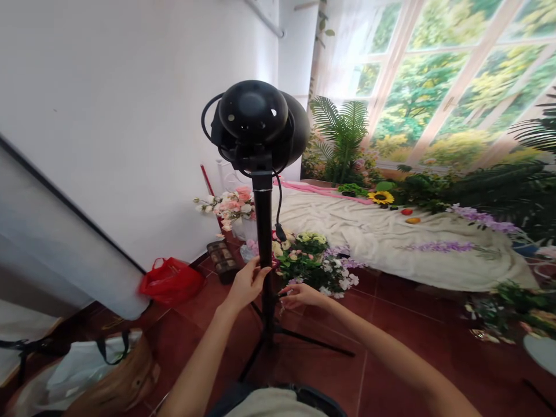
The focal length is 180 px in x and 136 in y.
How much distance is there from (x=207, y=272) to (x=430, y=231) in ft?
6.278

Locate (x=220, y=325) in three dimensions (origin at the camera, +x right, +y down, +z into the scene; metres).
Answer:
(-0.102, 0.271, 0.314)

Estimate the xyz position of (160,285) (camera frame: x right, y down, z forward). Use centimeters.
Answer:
(-78.1, 68.2, 116.6)

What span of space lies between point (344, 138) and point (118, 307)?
2546mm

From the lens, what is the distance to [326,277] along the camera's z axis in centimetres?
119.9

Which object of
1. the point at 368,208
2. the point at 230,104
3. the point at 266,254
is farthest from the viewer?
the point at 368,208

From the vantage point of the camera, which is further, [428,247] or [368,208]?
[368,208]

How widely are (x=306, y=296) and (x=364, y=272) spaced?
138.0 cm

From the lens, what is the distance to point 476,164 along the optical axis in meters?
2.018

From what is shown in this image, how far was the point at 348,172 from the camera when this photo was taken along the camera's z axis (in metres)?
2.446

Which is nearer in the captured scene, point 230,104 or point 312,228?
point 230,104

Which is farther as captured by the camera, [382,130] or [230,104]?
[382,130]

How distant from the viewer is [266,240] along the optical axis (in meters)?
0.322

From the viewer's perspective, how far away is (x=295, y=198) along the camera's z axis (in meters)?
1.969

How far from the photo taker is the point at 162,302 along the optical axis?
1199mm

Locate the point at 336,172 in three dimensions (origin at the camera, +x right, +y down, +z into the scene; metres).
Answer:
(0.693, -0.564, 2.272)

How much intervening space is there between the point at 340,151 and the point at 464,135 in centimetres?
99.5

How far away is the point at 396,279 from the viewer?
5.372ft

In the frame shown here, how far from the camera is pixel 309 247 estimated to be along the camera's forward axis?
1.295 m

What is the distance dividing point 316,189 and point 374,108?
44.75 inches

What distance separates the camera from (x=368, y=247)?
140.5cm

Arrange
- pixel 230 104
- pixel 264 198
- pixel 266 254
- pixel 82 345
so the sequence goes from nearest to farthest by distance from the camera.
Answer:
pixel 230 104
pixel 264 198
pixel 266 254
pixel 82 345

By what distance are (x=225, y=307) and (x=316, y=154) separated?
231.7 centimetres
